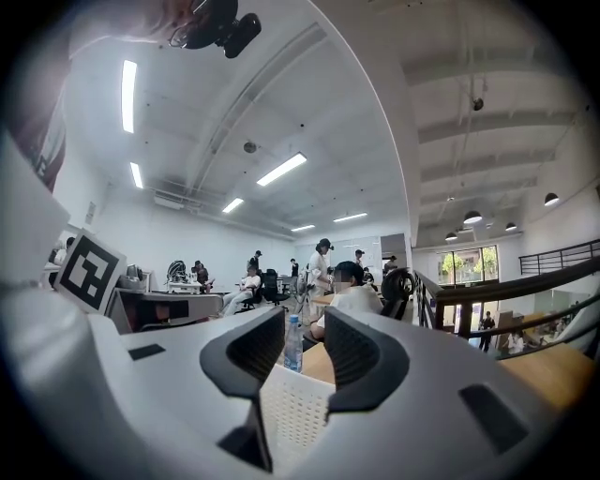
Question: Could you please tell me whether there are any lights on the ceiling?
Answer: Yes, there are lights on the ceiling.

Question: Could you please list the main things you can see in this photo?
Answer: I can see gripper jaws, a plastic bottle, a white perforated surface, a black-and-white square marker, several people, office chairs, ceiling lights and a dark railing.

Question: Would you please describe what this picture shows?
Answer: This is a wide fisheye view from a gripper in a bright, white-walled workspace, with a plastic bottle between its dark jaws, people sitting and standing in the background, and a railing on the right.

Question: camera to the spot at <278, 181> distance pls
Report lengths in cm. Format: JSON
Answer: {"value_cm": 399}

